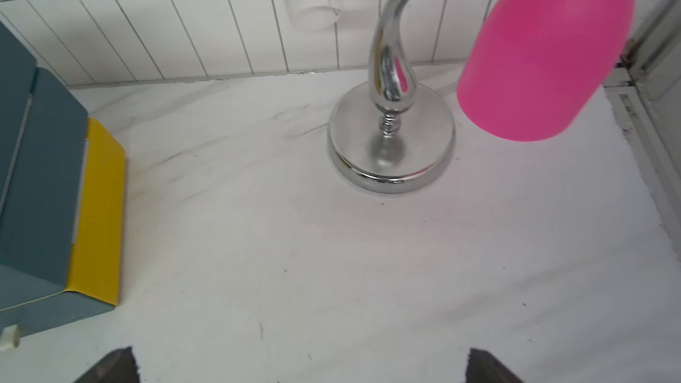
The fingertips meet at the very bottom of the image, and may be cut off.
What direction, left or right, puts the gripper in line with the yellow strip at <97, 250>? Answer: That's left.
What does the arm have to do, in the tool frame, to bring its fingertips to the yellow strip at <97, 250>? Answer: The gripper should go 21.8 cm left, 13.7 cm down and 22.4 cm forward.
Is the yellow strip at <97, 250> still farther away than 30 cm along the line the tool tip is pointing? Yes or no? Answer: No
